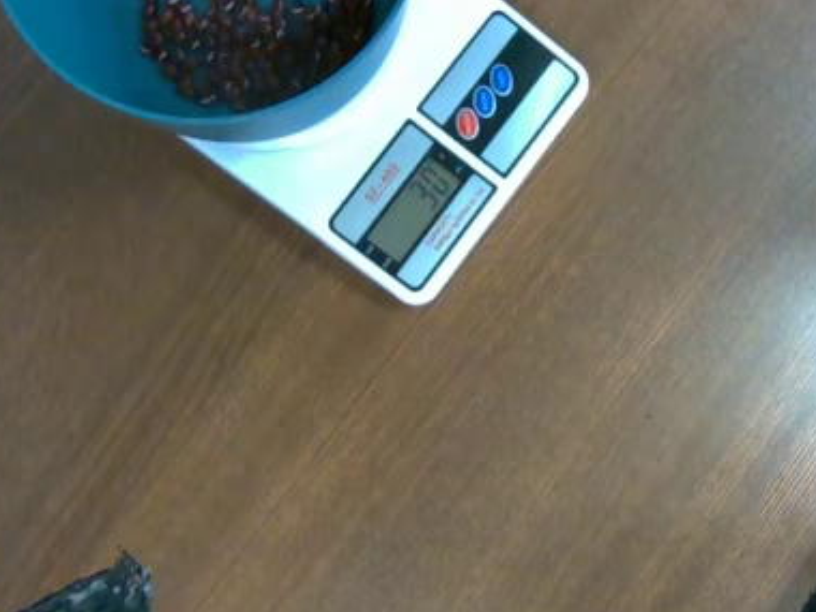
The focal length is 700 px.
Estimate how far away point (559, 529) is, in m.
0.354
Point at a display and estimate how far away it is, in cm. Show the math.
Position in the image: (421, 202)
Endpoints: (384, 250), (446, 167)
Apparent size = sqrt((446 - 384)^2 + (250 - 167)^2) = 104 px
True size ≈ 5.2 cm
Depth = focal length * true size / apparent size = 700 * 5.2 / 104 = 35.0 cm
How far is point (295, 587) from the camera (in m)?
0.346
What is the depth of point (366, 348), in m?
0.358
